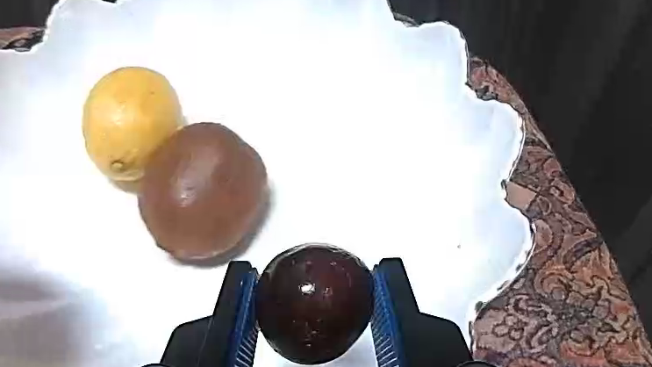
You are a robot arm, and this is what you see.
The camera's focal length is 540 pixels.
Width of the kiwi @ x=205, y=180 please. A rough figure will do. 0.06m wide.
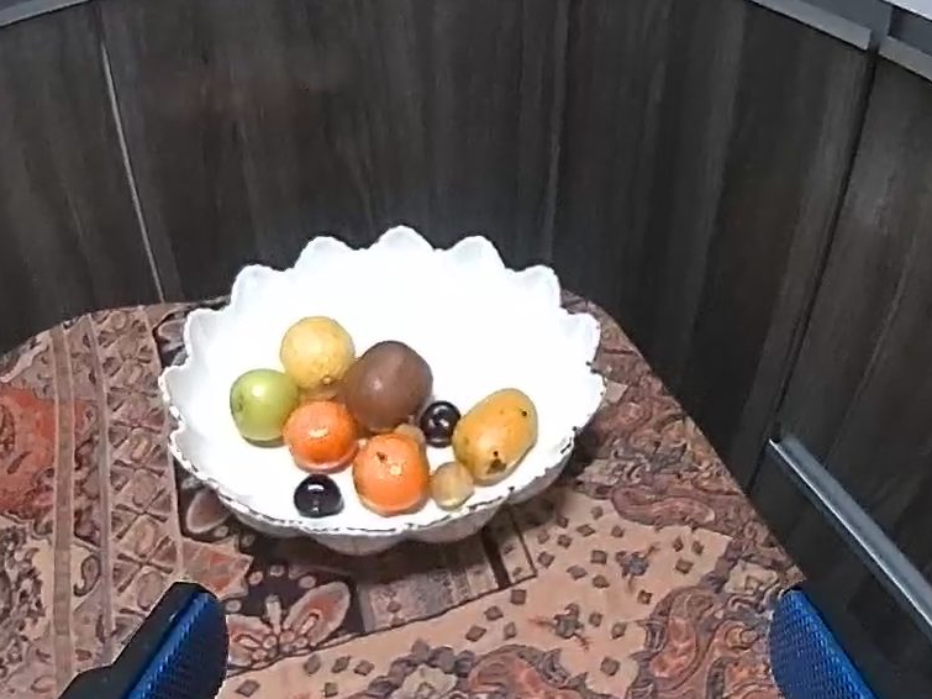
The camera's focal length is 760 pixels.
Width of the brown round fruit @ x=386, y=380 please. A rough figure will do. 0.06m wide.
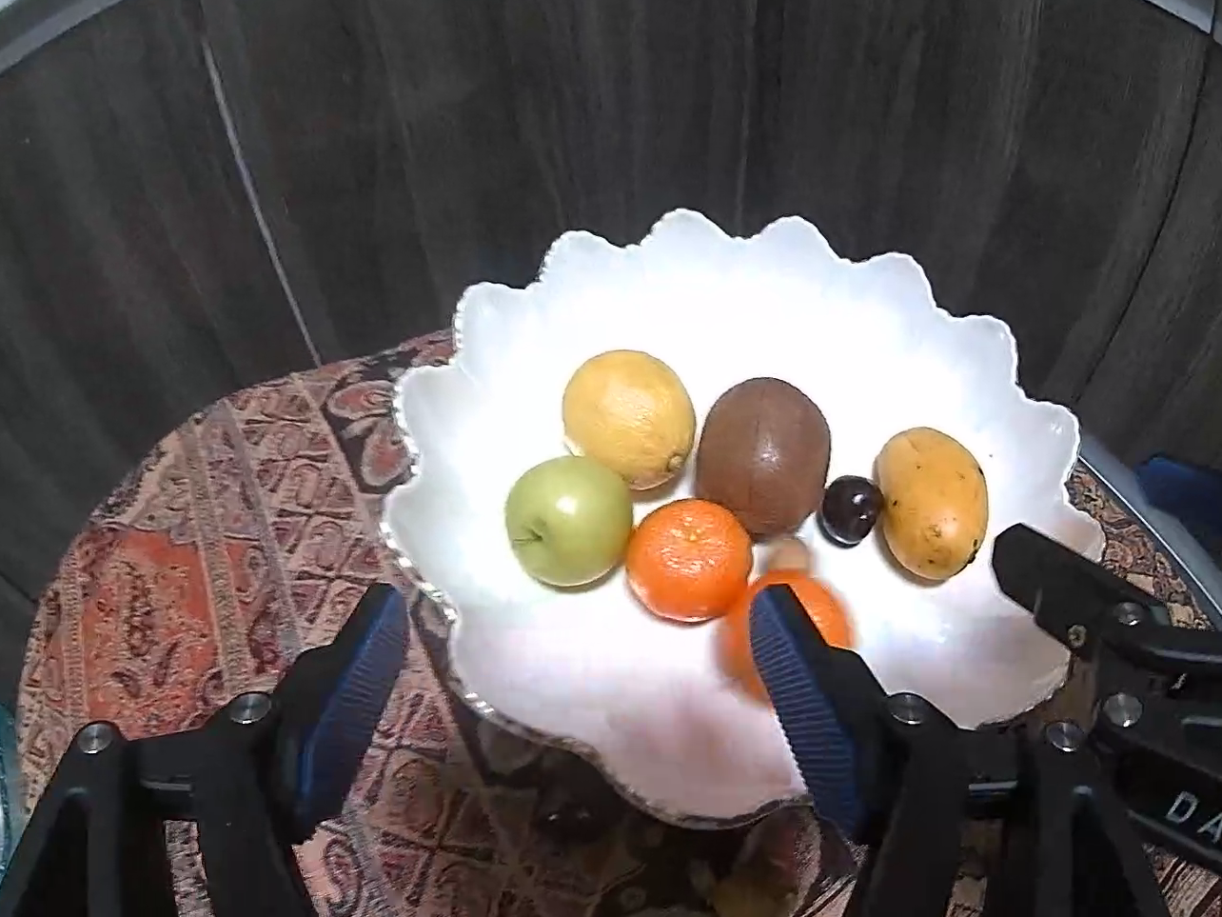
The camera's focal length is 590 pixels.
Width of the orange @ x=688, y=551 please. A rough figure will do. 0.05m wide.
